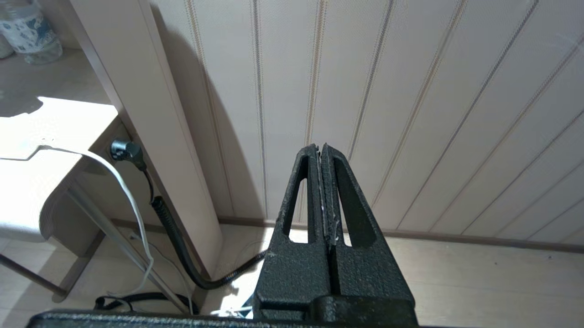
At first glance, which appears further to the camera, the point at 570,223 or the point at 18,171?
the point at 570,223

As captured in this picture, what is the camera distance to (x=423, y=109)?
2.144 feet

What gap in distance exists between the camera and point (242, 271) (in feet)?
3.421

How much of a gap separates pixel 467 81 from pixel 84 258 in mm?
1310

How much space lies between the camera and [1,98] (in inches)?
17.59

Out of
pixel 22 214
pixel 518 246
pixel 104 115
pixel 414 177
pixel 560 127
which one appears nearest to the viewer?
pixel 22 214

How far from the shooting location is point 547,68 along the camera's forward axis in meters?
0.551

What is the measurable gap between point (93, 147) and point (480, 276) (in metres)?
1.183

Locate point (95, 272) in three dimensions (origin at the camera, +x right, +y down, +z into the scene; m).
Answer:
(-0.704, 0.378, 1.033)

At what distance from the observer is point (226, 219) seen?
1154mm

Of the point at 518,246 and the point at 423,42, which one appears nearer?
the point at 423,42

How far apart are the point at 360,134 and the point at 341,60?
214 mm

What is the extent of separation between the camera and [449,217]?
97.4 cm

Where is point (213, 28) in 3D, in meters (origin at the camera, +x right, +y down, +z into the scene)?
(-0.152, -0.264, 0.559)

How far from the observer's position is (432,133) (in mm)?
704

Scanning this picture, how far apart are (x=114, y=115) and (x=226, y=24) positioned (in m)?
0.261

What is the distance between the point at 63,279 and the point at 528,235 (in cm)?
162.6

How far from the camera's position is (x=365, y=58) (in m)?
0.576

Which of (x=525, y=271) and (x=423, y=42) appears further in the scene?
(x=525, y=271)

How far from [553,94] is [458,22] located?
0.279 meters

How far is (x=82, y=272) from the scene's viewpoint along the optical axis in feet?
3.381

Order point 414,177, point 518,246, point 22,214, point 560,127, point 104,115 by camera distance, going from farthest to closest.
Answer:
point 518,246 → point 414,177 → point 560,127 → point 104,115 → point 22,214

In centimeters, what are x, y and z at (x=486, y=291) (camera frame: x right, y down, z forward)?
(65.5, 42.4, 97.8)
